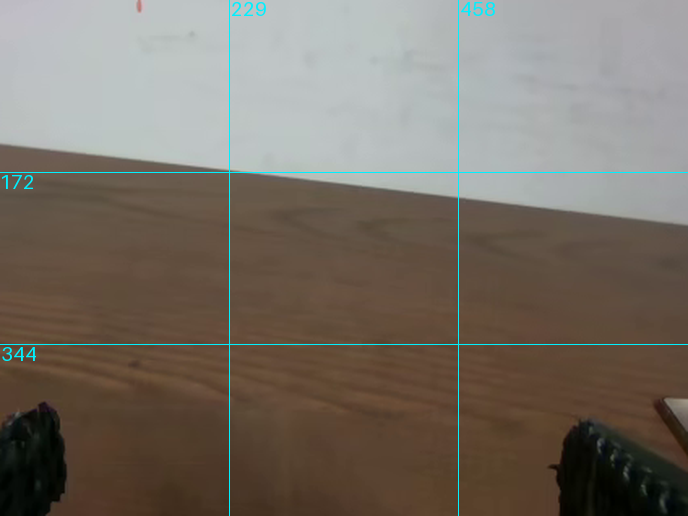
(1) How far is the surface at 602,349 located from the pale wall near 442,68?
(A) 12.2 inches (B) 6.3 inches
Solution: (A) 12.2 inches
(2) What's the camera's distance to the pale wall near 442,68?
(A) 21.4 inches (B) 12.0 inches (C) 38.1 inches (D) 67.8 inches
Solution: (A) 21.4 inches
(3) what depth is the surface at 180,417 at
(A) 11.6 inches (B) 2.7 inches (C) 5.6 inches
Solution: (A) 11.6 inches
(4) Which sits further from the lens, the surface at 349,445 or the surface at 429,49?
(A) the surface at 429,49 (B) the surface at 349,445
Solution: (A) the surface at 429,49
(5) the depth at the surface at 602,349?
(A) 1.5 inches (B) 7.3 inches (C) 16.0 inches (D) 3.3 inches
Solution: (C) 16.0 inches
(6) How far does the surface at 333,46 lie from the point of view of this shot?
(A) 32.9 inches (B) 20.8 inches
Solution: (B) 20.8 inches
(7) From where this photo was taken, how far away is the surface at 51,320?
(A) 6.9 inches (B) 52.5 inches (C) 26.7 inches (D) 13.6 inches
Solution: (D) 13.6 inches
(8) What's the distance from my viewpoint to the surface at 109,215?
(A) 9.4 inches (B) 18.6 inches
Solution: (B) 18.6 inches
